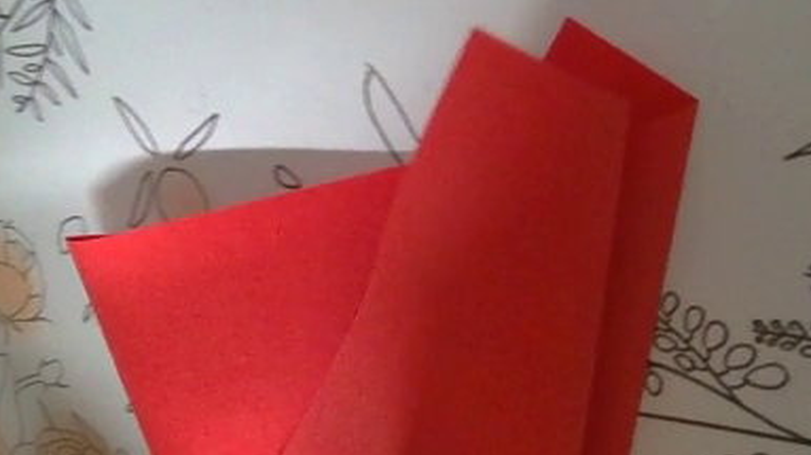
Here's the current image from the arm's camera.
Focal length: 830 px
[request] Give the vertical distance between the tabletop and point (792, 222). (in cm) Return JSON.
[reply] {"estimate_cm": 0.0}
